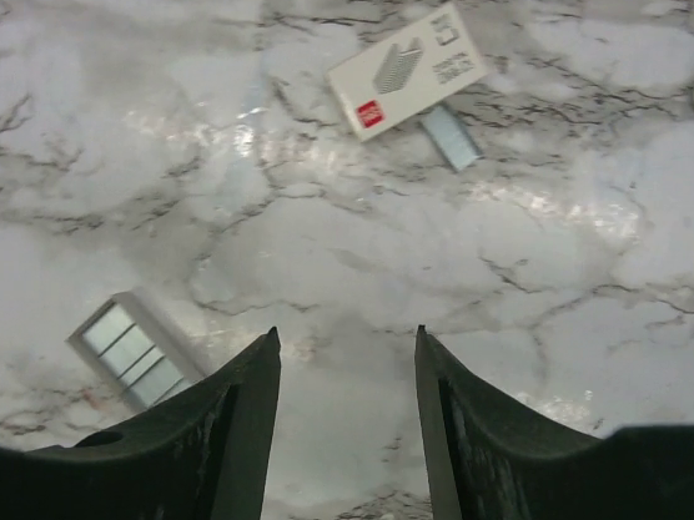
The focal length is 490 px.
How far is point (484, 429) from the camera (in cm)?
7.7
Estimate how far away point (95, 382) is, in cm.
22.2
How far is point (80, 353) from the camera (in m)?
0.221
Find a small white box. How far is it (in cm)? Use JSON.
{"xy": [431, 59], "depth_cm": 18.3}
